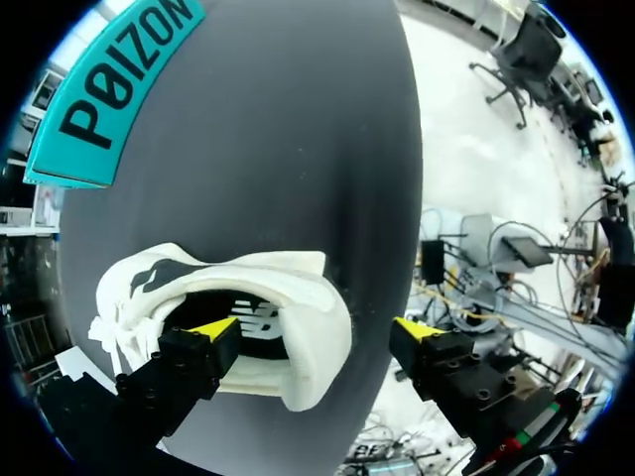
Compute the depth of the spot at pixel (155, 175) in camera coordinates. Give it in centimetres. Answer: That's 18.3 cm.
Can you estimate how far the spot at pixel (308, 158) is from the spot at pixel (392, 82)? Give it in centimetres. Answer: Approximately 14.5 cm.
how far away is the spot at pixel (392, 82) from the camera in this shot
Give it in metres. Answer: Depth: 0.180 m.
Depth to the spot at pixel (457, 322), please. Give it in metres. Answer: Close to 0.765 m.
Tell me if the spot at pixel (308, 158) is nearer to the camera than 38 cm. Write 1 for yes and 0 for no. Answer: 1
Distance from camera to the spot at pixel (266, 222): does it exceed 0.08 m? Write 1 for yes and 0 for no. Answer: 1
